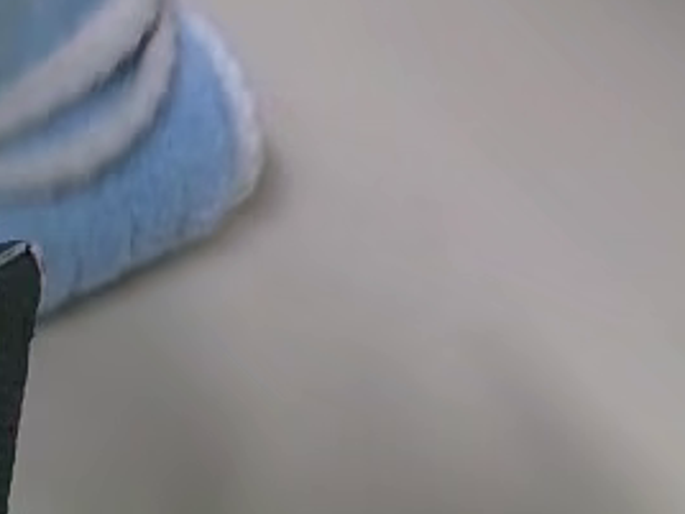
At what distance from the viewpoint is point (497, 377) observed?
21.5 centimetres

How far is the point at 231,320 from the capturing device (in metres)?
0.205

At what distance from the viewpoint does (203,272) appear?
211 mm

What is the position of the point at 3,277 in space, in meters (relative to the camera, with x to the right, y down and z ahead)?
(-0.031, 0.002, 0.091)

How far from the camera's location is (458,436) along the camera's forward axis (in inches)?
7.95

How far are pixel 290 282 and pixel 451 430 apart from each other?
0.151 feet

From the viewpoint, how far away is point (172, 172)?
21.1cm

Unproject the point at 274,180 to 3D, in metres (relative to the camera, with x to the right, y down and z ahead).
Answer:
(-0.016, -0.018, 0.238)

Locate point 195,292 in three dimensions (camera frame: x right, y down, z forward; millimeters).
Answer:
(-30, 7, 207)

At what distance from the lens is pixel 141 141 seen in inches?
8.42

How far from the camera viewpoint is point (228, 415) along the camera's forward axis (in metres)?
0.189

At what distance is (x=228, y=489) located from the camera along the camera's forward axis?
0.584 ft

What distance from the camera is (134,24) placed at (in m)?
0.215

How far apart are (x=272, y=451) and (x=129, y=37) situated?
0.093 metres
